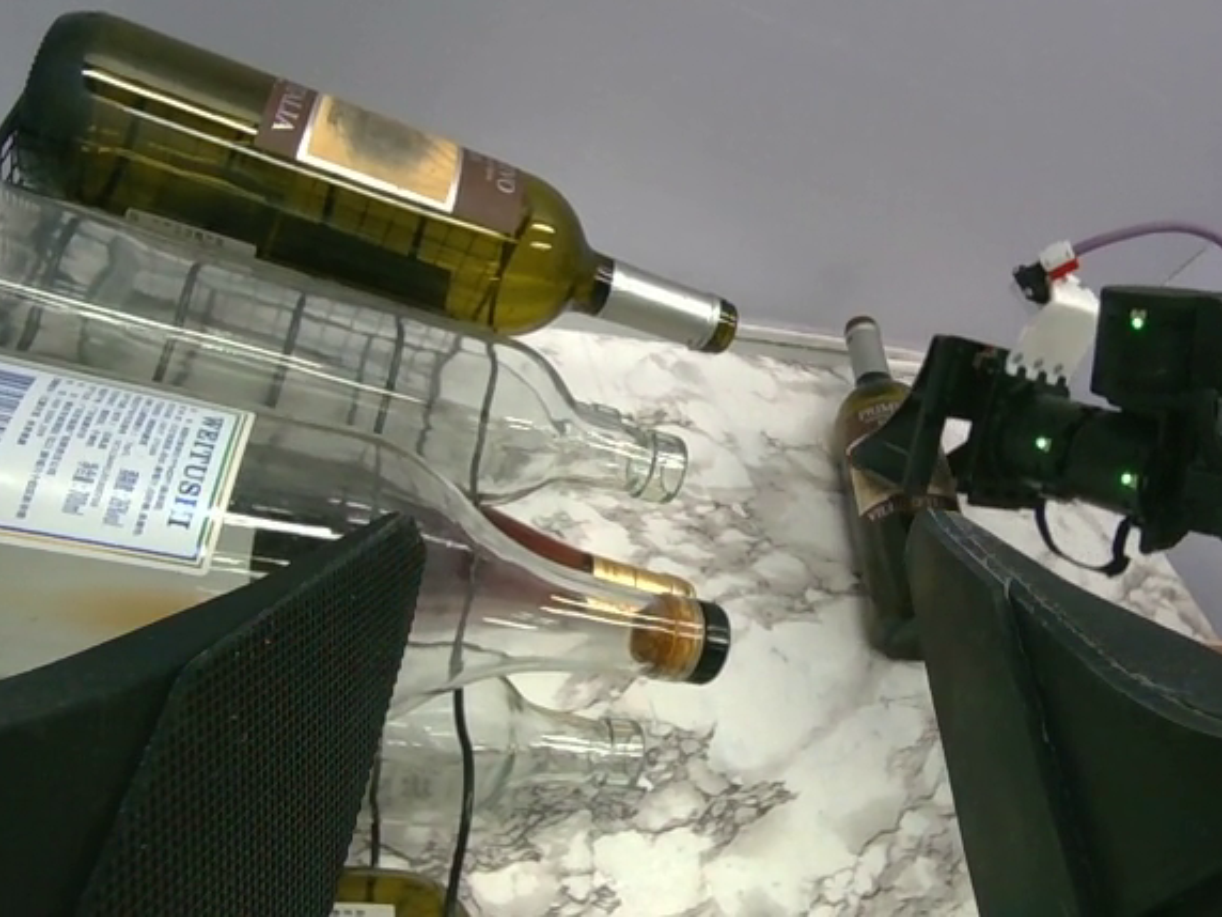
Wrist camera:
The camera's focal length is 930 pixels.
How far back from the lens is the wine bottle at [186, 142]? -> 334mm
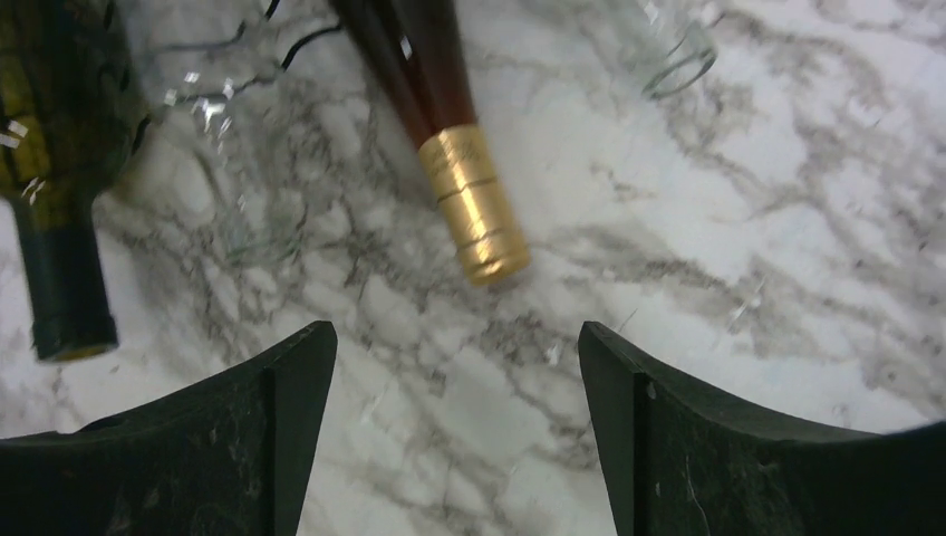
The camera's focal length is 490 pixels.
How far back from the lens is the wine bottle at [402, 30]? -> 201mm
